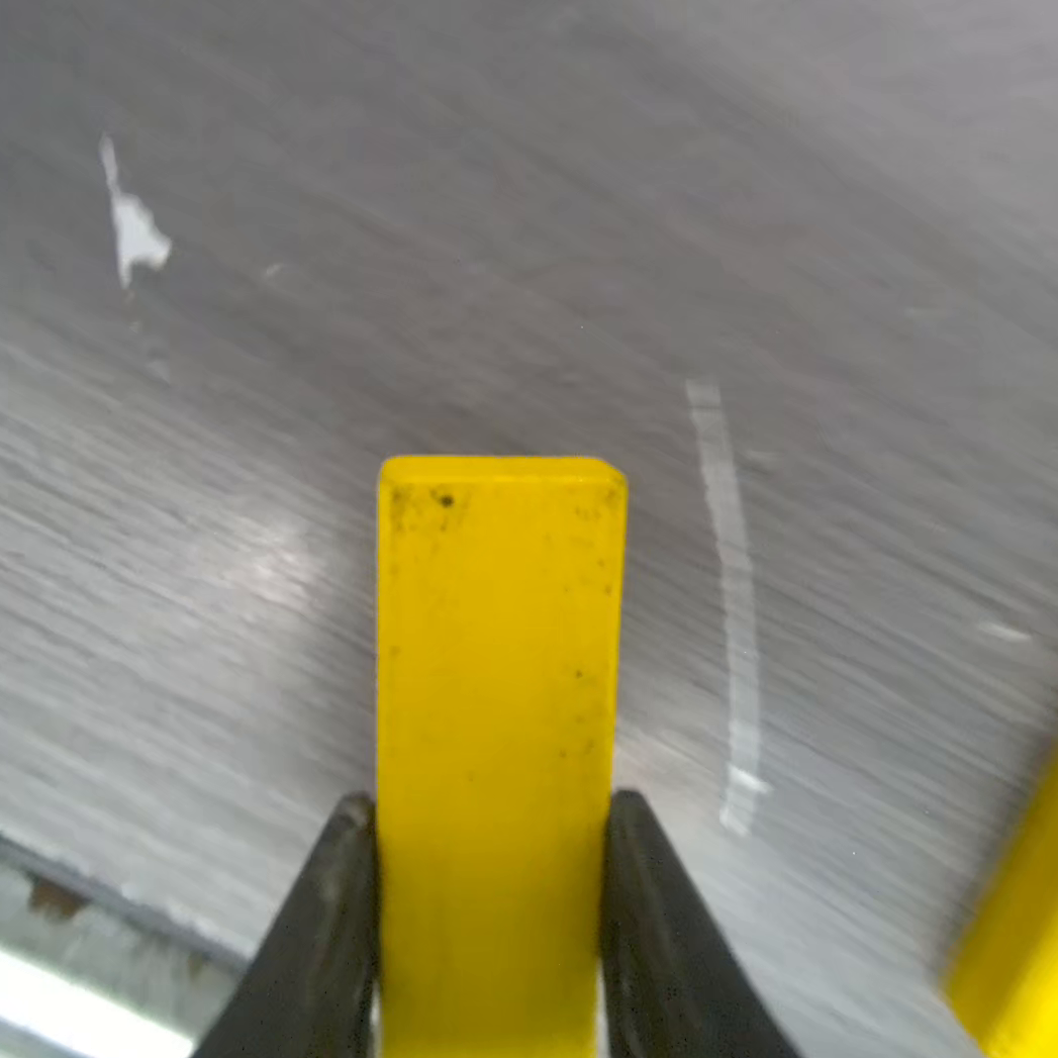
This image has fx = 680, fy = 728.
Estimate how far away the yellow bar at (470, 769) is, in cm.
7.9
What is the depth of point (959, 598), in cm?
11.7
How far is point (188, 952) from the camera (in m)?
0.120
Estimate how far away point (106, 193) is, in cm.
10.2
